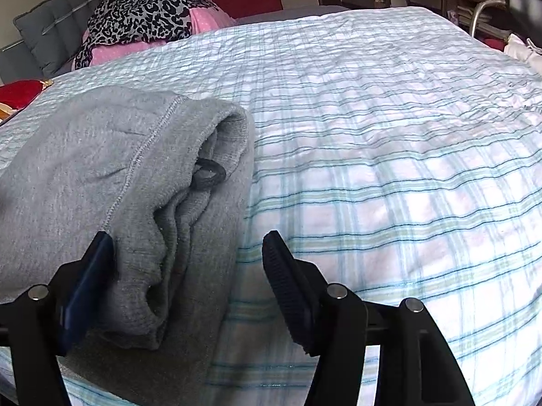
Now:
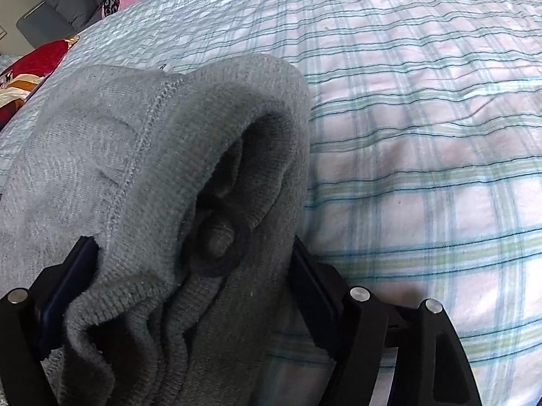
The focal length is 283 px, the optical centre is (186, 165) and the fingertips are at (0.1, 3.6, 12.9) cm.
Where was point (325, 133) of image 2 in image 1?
[263, 152]
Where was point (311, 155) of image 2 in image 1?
[255, 159]
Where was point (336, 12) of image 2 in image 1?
[280, 84]
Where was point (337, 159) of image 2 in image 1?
[271, 160]
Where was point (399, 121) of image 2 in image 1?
[314, 144]
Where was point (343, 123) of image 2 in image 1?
[276, 147]
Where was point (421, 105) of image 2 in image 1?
[330, 137]
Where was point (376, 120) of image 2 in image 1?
[298, 144]
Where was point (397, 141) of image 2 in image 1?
[311, 151]
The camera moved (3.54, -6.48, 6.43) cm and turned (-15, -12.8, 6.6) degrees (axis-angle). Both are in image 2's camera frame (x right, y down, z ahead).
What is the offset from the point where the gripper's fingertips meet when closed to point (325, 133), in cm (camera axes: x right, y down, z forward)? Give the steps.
In image 1: (263, 152)
Lens distortion: large, but it mostly cancels out here
Corrected for the turn = (263, 152) rotated by (15, 12.8, -6.6) degrees = (336, 55)
Disparity in y = 55 - 133 = -78 px
Pixels from centre = 55 - 165 = -110 px
Depth = (focal length · move down - pixels from centre · move ahead) / disparity = (283 · (-6.48) - (-110) · 6.43) / (-78) = (-1833.84 - (-707.3)) / (-78) = -1126.54 / (-78) = 14.4 cm
Right of the camera ≈ 7.8 cm
Down from the camera ≈ -1.8 cm
From the fingertips = (right, down, depth) - fingertips = (7.8, -1.8, 14.4) - (0.1, 3.6, 12.9) = (7.7, -5.4, 1.5) cm
Would closing now pinch that exact spot? no
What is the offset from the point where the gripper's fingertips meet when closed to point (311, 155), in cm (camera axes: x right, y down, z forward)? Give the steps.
In image 1: (255, 159)
Lens distortion: small
Corrected for the turn = (255, 159) rotated by (15, 12.8, -6.6) degrees = (327, 65)
Disparity in y = 65 - 155 = -90 px
Pixels from centre = 65 - 165 = -100 px
Depth = (focal length · move down - pixels from centre · move ahead) / disparity = (283 · (-6.48) - (-100) · 6.43) / (-90) = (-1833.84 - (-643)) / (-90) = -1190.84 / (-90) = 13.2 cm
Right of the camera ≈ 6.3 cm
Down from the camera ≈ -0.5 cm
From the fingertips = (right, down, depth) - fingertips = (6.3, -0.5, 13.2) - (0.1, 3.6, 12.9) = (6.2, -4.1, 0.3) cm
Would closing now pinch that exact spot? no
